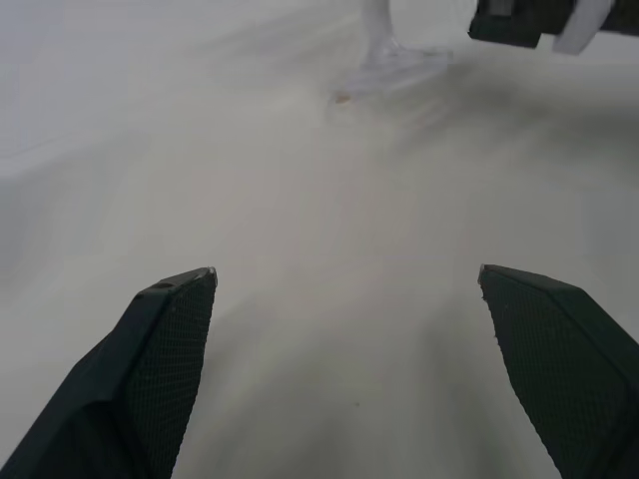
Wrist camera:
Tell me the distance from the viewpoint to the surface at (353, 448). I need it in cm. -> 9.6 cm
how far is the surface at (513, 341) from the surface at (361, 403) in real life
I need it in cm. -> 4.1 cm
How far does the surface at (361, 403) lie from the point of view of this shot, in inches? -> 4.0 in
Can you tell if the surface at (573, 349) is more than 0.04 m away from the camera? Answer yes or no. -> yes
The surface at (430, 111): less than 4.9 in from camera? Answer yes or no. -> no
